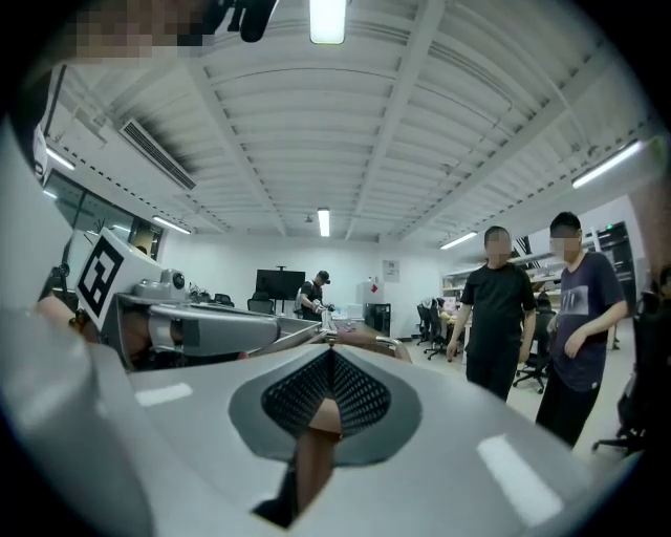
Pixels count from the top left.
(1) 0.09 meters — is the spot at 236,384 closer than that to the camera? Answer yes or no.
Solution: Yes.
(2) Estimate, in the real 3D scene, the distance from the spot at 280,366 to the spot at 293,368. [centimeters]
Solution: 0.6
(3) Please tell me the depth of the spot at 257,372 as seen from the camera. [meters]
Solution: 0.057
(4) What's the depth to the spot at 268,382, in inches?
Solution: 2.1
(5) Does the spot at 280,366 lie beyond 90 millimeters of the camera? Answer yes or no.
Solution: No.
